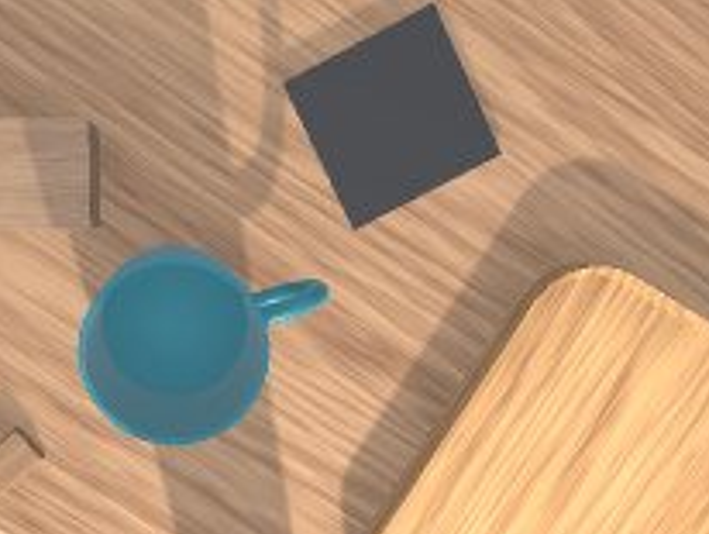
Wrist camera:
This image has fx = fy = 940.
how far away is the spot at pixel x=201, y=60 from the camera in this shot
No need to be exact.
0.51 meters
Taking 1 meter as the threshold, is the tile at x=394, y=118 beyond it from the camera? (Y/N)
N
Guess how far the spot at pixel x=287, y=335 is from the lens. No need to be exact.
0.53 meters
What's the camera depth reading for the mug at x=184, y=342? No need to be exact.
0.51 meters
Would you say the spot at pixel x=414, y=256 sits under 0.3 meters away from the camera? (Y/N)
N
